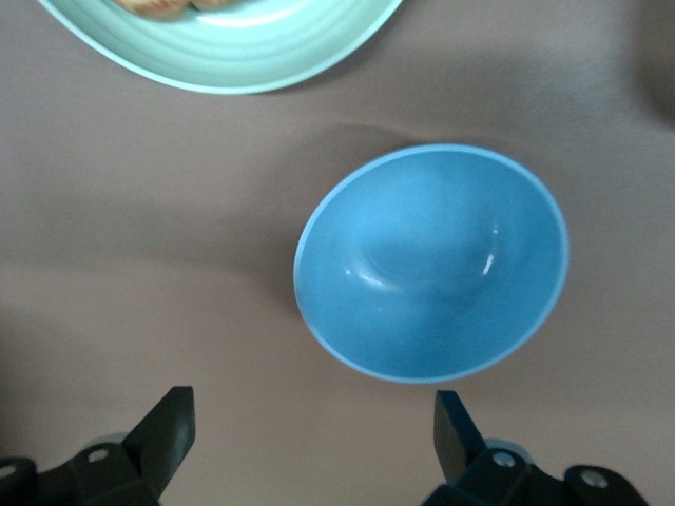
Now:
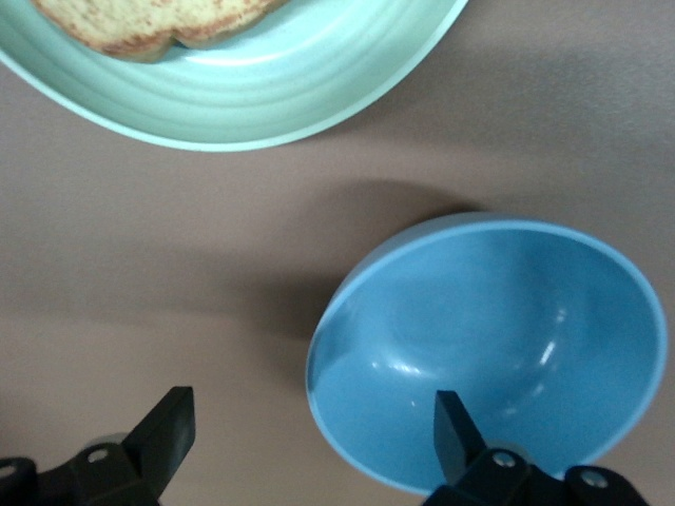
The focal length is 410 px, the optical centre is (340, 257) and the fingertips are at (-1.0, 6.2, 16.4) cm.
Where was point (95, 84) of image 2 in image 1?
[126, 39]
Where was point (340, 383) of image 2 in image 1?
[320, 287]
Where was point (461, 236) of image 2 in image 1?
[411, 157]
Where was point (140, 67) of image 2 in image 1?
[162, 27]
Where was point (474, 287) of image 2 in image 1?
[425, 206]
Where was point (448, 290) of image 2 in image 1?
[406, 211]
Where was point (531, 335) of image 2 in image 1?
[474, 250]
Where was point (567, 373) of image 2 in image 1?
[502, 282]
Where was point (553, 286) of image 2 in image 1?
[489, 206]
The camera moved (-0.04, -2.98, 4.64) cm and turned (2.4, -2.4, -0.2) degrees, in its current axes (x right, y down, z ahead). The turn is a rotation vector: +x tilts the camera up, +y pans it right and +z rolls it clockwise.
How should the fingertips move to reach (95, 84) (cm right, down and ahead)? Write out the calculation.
In image 1: (126, 39)
Lens distortion: small
Corrected for the turn = (126, 39) rotated by (-2.4, 2.4, 0.2) degrees = (152, 64)
Shift in x = 152 − 95 = 57 px
Pixels from centre = 152 − 340 = -188 px
Depth = (focal length × move right − pixels from centre × move ahead) / shift = (410 × (-0.04) − (-188) × 4.64) / 57 = (-16.4 − (-872.32)) / 57 = 855.92 / 57 = 15.0 cm
Right of the camera ≈ -9.1 cm
Down from the camera ≈ -6.4 cm
Offset = (right, down, depth) − fingertips = (-9.1, -6.4, 15.0) − (-1.0, 6.2, 16.4) = (-8.1, -12.6, -1.4) cm
Would the fingertips close on that exact spot? no
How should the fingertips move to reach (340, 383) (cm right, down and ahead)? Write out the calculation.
In image 1: (320, 287)
Lens distortion: small
Corrected for the turn = (320, 287) rotated by (-2.4, 2.4, 0.2) degrees = (337, 304)
Shift in y = 304 − 383 = -79 px
Pixels from centre = 304 − 257 = 47 px
Depth = (focal length × move down − pixels from centre × move ahead) / shift = (410 × (-2.98) − 47 × 4.64) / (-79) = (-1221.8 − 218.08) / (-79) = -1439.88 / (-79) = 18.2 cm
Right of the camera = (x − centre x) × depth / focal length = (340 − 340) × 18.2 / 410 = 0.0 cm
Down from the camera = (y − centre y) × depth / focal length = (383 − 257) × 18.2 / 410 = 5.6 cm
Offset = (right, down, depth) − fingertips = (0.0, 5.6, 18.2) − (-1.0, 6.2, 16.4) = (1.0, -0.6, 1.8) cm
Would the fingertips close on that exact spot? no
